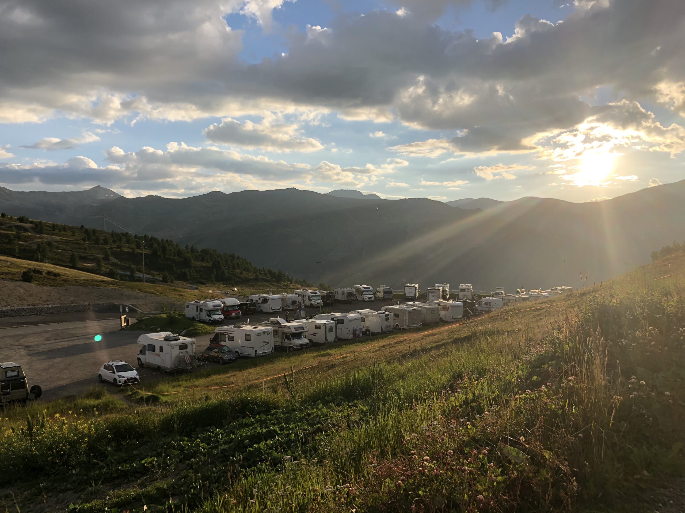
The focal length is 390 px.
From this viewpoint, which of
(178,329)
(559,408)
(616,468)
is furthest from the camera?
(178,329)

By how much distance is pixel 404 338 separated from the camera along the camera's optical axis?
2580cm

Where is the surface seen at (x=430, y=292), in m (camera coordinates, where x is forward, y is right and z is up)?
(50.66, 11.63, -4.80)

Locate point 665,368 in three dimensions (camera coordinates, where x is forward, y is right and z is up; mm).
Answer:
(4168, 3496, -1215)

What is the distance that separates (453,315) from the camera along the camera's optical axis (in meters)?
38.0

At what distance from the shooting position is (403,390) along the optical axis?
598 cm

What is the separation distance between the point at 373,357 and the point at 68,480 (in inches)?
469

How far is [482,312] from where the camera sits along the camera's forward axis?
42.2m

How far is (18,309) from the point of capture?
126 ft

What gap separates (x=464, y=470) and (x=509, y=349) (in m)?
4.46

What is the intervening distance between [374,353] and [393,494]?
16.5 m

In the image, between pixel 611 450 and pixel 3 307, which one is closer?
pixel 611 450

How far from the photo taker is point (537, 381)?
4.73m

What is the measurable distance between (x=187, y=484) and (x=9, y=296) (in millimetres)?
49224

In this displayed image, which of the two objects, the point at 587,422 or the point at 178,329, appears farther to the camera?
the point at 178,329

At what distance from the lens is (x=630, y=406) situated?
145 inches

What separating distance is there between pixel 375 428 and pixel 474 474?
1698mm

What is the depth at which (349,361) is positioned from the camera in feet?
55.4

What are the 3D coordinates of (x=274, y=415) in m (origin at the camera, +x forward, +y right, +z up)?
(6.70, -1.19, -2.77)

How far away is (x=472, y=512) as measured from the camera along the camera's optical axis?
2559 millimetres

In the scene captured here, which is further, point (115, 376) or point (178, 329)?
point (178, 329)

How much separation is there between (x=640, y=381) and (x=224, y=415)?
21.4 feet

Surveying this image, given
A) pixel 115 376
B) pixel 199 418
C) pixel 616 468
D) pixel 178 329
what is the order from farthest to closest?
pixel 178 329, pixel 115 376, pixel 199 418, pixel 616 468
